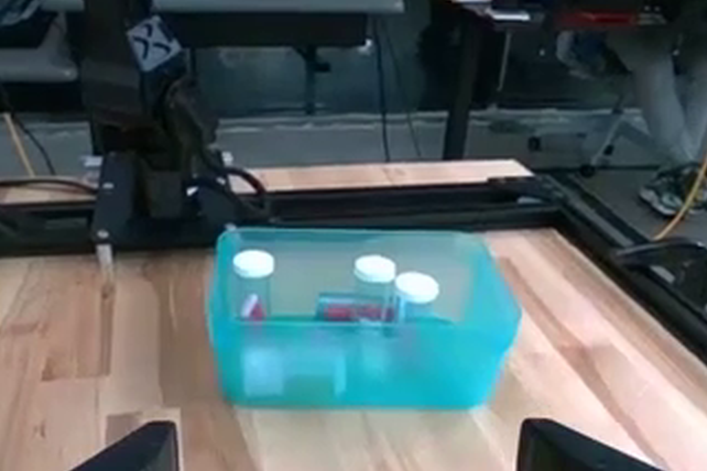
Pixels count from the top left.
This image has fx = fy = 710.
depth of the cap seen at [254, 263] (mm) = 463
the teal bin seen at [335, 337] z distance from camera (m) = 0.406
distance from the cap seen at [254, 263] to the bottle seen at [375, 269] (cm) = 7.8
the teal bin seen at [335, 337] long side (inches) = 7.1
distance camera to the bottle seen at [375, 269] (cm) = 45.3
